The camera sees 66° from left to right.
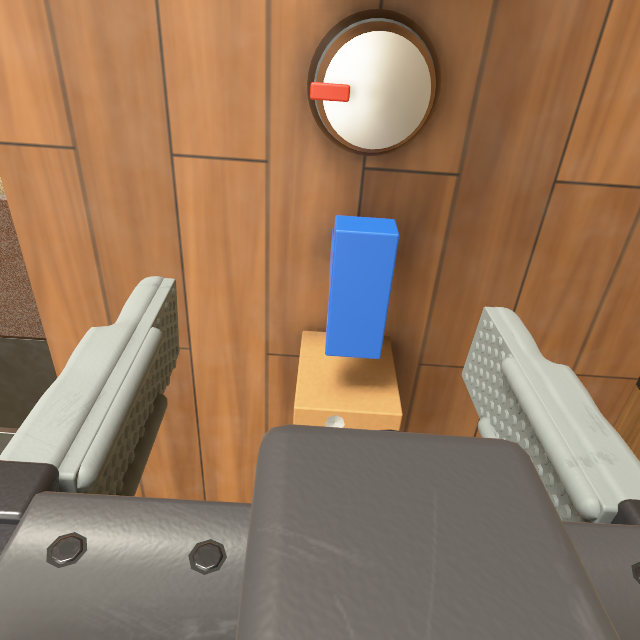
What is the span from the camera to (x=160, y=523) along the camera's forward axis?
2.64 inches

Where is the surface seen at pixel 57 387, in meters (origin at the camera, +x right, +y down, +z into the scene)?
(-0.054, 0.014, 0.101)

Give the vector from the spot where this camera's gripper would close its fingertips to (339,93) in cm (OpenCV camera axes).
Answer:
(1.2, -17.4, 21.1)

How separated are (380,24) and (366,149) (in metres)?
0.089

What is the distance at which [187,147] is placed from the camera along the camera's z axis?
1.489ft

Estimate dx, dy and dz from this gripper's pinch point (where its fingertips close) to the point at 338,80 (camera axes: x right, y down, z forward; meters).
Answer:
(0.012, -0.187, 0.218)

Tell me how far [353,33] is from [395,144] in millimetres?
87

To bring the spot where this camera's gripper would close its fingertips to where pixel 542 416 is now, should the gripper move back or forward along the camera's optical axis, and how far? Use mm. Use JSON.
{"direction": "back", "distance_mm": 46}

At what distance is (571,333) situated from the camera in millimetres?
548

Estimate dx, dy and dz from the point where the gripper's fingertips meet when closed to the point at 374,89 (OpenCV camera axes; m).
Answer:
(0.039, -0.180, 0.218)

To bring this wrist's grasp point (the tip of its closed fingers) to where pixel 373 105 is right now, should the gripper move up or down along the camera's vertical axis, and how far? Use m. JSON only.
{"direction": "up", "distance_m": 0.170}

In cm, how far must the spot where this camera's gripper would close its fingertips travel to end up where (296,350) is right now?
41.6

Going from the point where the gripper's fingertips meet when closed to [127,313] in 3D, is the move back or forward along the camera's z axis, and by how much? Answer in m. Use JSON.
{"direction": "back", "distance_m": 0.030}

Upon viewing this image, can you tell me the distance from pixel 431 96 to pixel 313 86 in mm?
94

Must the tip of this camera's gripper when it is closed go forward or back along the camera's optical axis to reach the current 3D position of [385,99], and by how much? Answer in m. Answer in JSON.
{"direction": "forward", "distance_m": 0.221}

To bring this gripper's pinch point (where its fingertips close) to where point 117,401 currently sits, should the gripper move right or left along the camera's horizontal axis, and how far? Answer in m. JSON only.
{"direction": "left", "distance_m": 0.044}

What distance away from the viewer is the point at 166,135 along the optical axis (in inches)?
17.67

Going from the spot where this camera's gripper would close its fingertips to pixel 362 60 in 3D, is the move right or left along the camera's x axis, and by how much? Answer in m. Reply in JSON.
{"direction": "right", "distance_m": 0.029}

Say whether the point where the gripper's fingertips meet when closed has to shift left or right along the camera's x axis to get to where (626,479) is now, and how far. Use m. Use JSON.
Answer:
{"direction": "right", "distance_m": 0.058}

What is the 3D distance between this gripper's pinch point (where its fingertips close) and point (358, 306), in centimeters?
25.5
